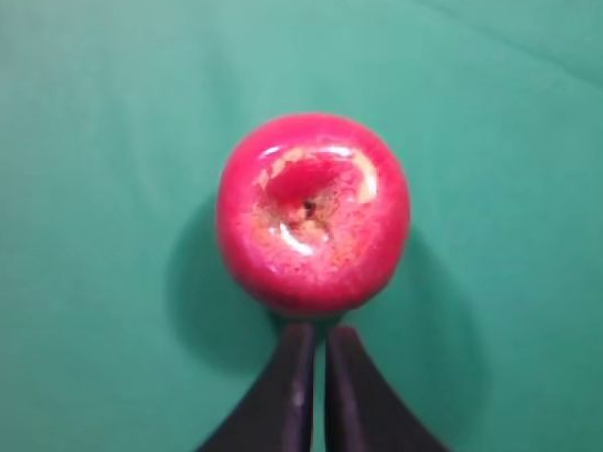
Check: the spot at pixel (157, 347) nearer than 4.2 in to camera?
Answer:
No.
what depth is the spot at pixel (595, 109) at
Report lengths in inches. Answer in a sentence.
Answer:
The camera is 11.4 in from the spot at pixel (595, 109).
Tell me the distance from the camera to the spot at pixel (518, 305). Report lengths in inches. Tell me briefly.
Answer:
About 10.5 in from the camera.
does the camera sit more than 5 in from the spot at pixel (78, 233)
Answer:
Yes.
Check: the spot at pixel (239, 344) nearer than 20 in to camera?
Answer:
Yes.
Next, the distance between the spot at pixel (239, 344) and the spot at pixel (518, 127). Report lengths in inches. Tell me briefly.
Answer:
Straight line: 5.7 in.
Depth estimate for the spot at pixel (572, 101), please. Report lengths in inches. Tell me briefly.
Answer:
Approximately 11.4 in.
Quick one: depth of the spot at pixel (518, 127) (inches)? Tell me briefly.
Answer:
Roughly 11.2 in from the viewpoint.
